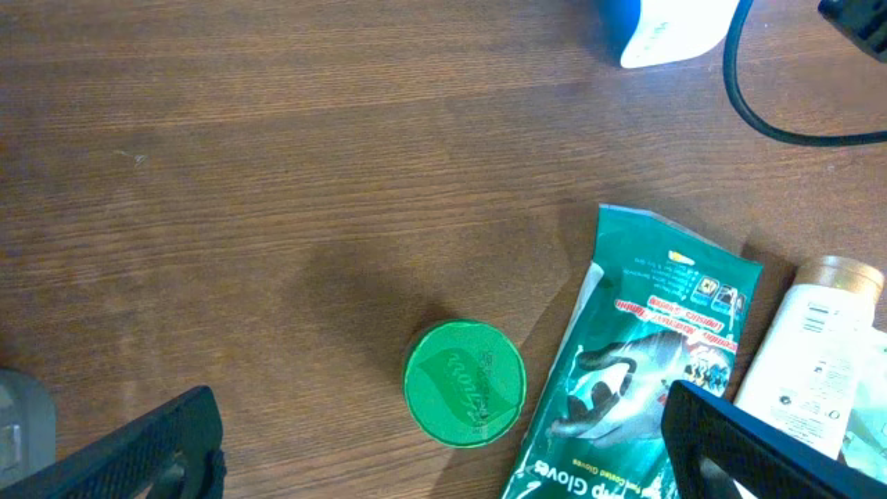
**Does the green-lidded jar lie on the left-hand or right-hand side of the gripper? Tell me briefly.**
Right, judging by the image.

**Depth to the green-lidded jar, please. Answer in a sentence.**
I'd estimate 24.4 cm.

